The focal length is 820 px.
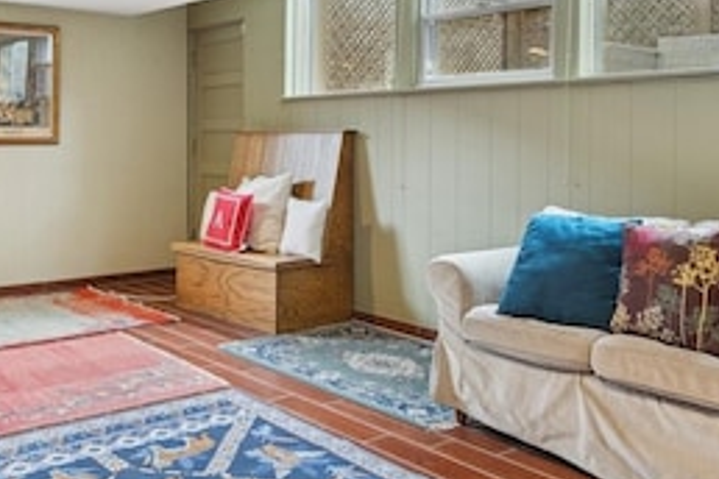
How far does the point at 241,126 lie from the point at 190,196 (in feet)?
3.21

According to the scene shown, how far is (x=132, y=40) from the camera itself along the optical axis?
21.2ft

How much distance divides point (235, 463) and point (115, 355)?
1.62 m

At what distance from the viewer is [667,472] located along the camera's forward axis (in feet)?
8.77

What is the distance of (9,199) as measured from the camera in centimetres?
595

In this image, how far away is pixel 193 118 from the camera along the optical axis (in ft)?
22.4

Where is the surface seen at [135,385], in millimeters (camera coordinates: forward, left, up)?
(3802, 1049, -667)

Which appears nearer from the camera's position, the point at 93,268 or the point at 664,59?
the point at 664,59

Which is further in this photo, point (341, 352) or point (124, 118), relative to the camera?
point (124, 118)

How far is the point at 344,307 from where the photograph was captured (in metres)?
5.22

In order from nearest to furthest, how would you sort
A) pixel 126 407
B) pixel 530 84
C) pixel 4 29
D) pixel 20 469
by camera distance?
pixel 20 469 → pixel 126 407 → pixel 530 84 → pixel 4 29

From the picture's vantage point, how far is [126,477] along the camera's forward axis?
9.16 feet

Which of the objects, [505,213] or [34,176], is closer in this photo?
[505,213]

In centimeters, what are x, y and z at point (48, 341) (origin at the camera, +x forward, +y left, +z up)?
(457, 176, -56)

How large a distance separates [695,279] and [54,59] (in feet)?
16.4

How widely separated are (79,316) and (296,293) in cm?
147

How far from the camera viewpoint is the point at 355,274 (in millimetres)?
5260

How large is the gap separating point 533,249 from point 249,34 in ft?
11.9

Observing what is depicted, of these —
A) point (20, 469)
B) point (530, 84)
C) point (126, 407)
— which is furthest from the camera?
point (530, 84)

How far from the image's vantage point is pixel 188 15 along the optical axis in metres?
6.72

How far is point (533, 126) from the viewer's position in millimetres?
4149

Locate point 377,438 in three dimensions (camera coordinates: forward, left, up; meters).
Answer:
(3.23, -0.06, -0.76)

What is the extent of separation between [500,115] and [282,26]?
2.08m
